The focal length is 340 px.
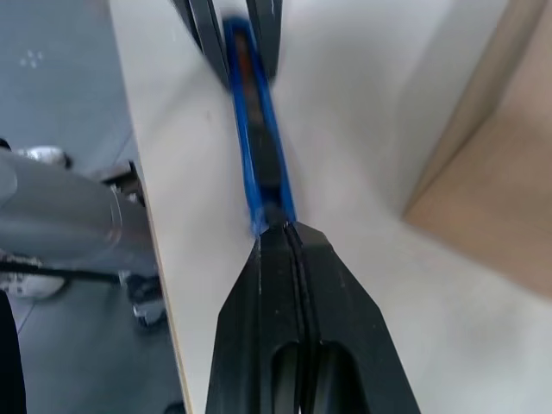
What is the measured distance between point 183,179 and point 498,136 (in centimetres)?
11.5

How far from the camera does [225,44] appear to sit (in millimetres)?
155

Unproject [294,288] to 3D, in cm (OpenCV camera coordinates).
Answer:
(0.5, 1.7, 6.5)

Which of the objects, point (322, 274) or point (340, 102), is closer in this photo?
point (322, 274)

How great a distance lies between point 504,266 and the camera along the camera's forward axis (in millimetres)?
121

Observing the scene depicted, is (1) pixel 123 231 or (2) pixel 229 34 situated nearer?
(2) pixel 229 34

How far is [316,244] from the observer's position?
0.076 m

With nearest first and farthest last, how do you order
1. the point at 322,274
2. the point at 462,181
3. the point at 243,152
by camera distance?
the point at 322,274 < the point at 462,181 < the point at 243,152

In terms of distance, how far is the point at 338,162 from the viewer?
0.149 m

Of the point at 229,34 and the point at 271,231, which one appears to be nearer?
the point at 271,231

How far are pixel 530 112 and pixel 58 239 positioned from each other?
1.265 feet

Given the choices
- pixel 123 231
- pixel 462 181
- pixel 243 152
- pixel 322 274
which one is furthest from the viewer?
pixel 123 231

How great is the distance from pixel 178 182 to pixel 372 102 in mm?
98

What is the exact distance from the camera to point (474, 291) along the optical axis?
12.3 cm

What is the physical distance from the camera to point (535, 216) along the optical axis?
0.302 feet

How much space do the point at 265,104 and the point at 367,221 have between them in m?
0.066

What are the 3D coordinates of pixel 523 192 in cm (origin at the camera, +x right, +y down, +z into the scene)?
(6.6, -0.2, 8.6)

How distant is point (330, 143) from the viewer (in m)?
0.154

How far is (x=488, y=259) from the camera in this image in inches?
4.87

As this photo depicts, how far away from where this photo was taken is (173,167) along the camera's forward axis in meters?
0.151

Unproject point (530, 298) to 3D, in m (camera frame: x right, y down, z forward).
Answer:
(0.096, 0.036, 0.122)

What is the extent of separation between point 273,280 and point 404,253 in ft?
0.272

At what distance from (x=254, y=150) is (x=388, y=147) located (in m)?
0.062
